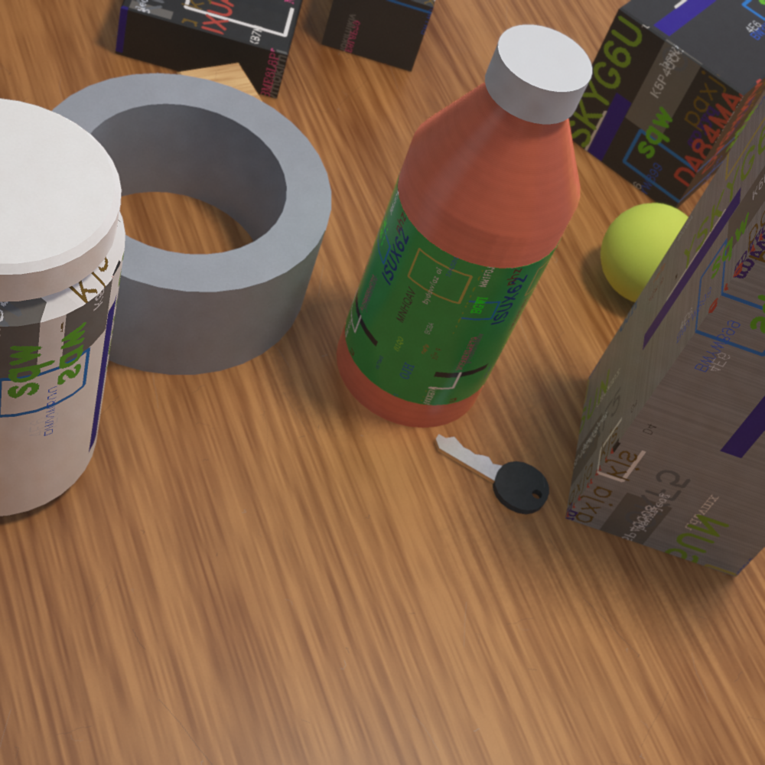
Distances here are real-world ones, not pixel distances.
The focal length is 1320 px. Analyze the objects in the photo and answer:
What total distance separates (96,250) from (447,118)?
12.7cm

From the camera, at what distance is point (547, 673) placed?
1.487ft

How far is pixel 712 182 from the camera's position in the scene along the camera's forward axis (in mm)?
448

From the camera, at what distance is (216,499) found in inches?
18.16

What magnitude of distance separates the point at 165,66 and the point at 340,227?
0.11 m

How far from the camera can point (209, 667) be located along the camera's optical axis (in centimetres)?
42.4

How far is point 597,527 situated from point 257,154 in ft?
0.63

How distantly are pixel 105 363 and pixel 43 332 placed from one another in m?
0.05

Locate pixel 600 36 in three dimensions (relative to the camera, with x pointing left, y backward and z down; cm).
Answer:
(-11.2, -68.3, -17.9)

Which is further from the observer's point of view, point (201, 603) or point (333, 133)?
point (333, 133)

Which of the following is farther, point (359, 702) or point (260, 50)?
point (260, 50)

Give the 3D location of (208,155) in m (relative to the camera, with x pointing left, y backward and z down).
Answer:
(0.069, -0.525, -0.090)

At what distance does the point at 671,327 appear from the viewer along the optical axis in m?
0.44

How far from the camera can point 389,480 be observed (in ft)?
1.59

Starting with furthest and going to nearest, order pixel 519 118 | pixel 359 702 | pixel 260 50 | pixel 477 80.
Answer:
pixel 477 80 → pixel 260 50 → pixel 359 702 → pixel 519 118

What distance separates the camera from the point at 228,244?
0.53 m

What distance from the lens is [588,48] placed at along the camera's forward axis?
2.213ft

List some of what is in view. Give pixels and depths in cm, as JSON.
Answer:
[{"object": "bottle", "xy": [467, 234], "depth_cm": 42.1}]
